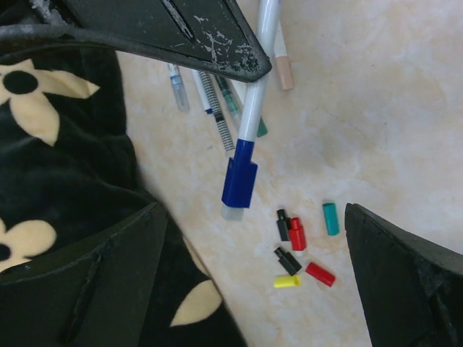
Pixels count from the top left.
[request] How far must the arm move sideways so the gripper is aligned with the blue-capped marker at x=239, y=181? Use a full sentence.
[reply] I need to move sideways to line up with the blue-capped marker at x=239, y=181, and the move is 0.3 in left.
[request] Along the approach vector, what's the offset from the TCP to the blue-capped marker at x=239, y=181? Use a full sentence.
[reply] For the fingertips to be even with the blue-capped marker at x=239, y=181, the arm must advance 0.6 in.
